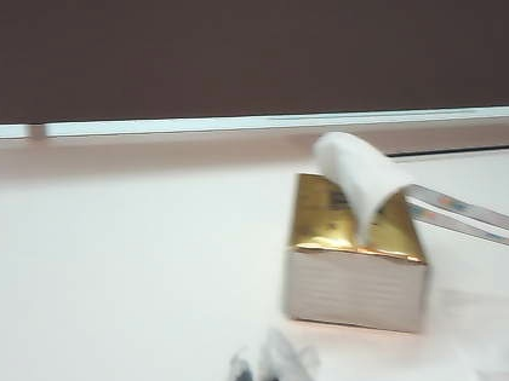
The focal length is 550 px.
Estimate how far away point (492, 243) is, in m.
0.524
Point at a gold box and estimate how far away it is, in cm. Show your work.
Position in the image: (341, 280)
Edge pixels: (288, 244), (426, 261)
Size in pixels = √((426 − 288)² + (261 − 244)²) = 139 px
Actual size ≈ 9.4 cm
Depth = focal length × actual size ÷ size in pixels = 550 × 9.4 ÷ 139 = 37.2 cm
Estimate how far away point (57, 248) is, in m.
0.446
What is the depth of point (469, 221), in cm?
56.2
